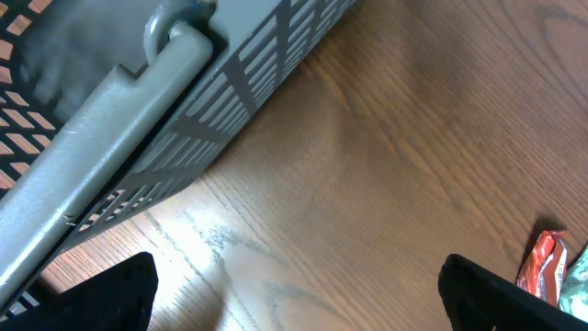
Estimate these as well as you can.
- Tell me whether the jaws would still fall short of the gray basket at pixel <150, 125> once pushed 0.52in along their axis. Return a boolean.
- true
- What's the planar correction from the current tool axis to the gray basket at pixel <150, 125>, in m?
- left: 0.051m and up: 0.039m
